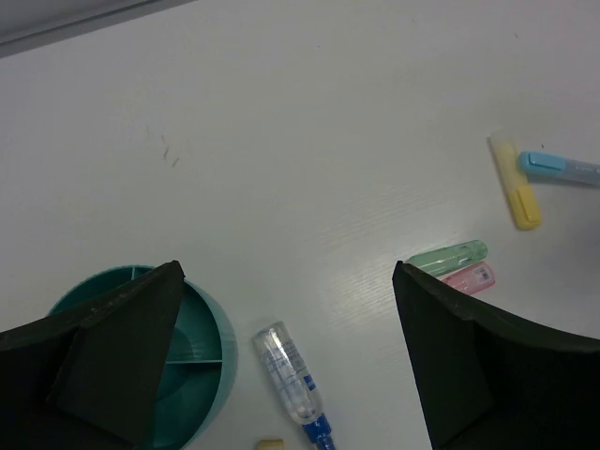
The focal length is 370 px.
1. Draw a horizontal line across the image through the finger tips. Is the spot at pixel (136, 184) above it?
Yes.
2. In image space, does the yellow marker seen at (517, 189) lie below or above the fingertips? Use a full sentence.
In the photo, the yellow marker seen at (517, 189) is above the fingertips.
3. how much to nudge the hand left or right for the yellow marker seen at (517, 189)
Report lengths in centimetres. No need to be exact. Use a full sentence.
With respect to the gripper tips, the lateral displacement of the yellow marker seen at (517, 189) is 24 centimetres to the right.
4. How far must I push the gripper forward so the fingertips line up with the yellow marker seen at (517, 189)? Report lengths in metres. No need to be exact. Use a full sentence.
Ignoring sideways offset, the yellow marker seen at (517, 189) is ahead of the fingertips along the tool axis by 0.20 metres.
